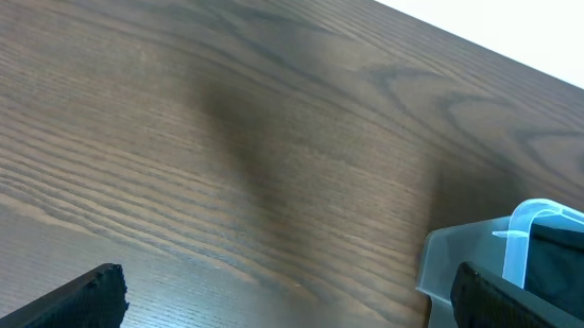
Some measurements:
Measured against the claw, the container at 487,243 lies right.
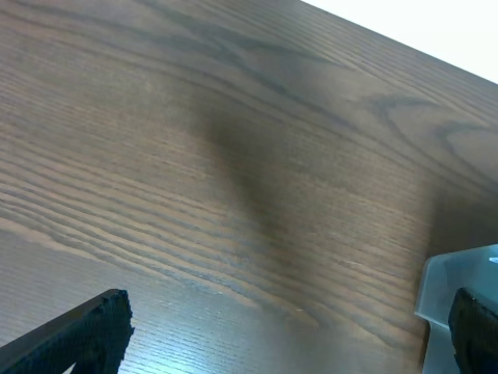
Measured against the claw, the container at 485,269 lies right.
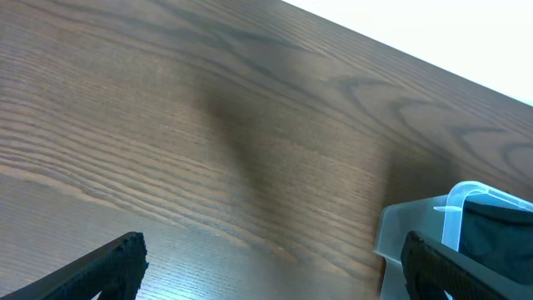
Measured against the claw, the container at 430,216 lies right.
